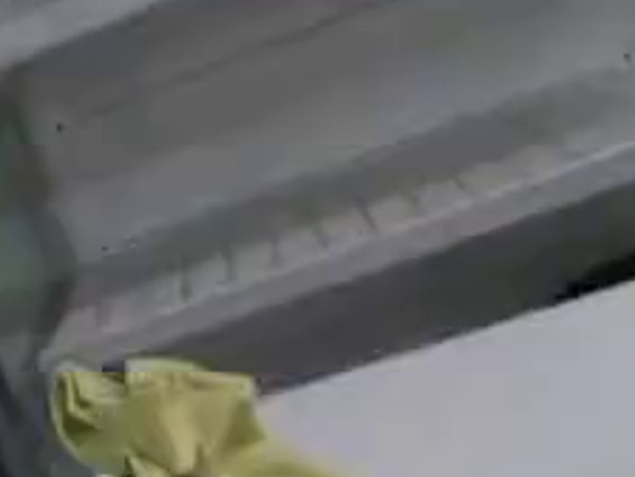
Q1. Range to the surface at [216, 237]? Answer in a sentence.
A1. Relative to the camera, the surface at [216, 237] sits at a depth of 1.3 m.

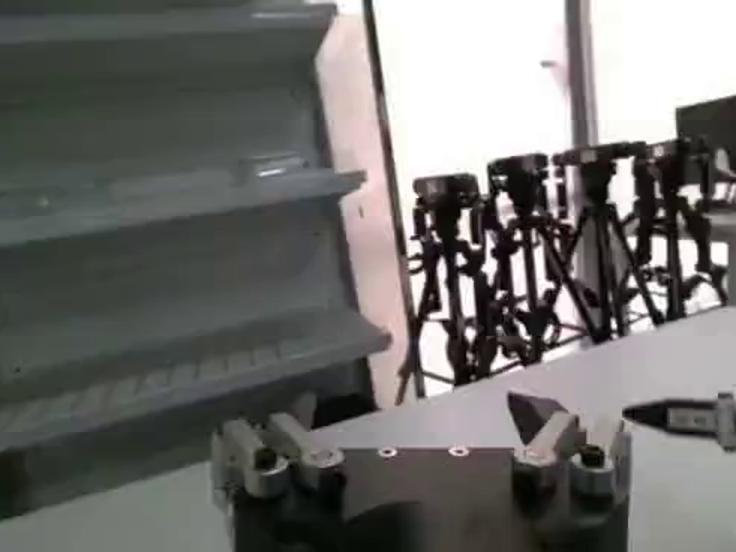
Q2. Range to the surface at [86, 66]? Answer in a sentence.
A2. Relative to the camera, the surface at [86, 66] sits at a depth of 1.1 m.

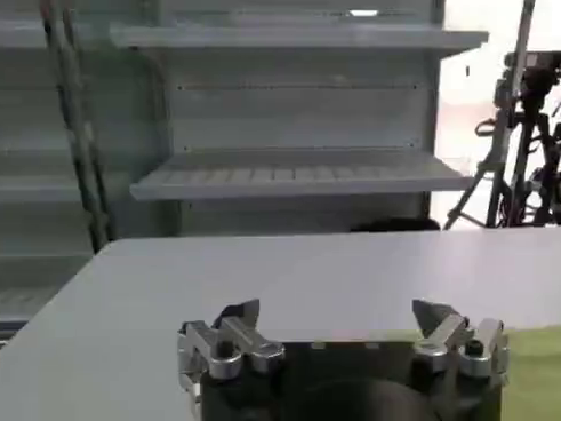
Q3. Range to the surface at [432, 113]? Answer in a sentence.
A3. Relative to the camera, the surface at [432, 113] sits at a depth of 1.3 m.

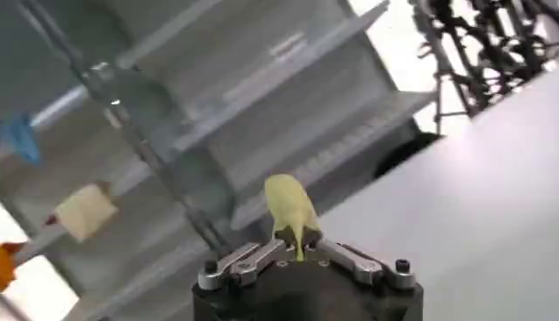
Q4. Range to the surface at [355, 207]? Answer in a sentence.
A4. Relative to the camera, the surface at [355, 207] sits at a depth of 0.6 m.

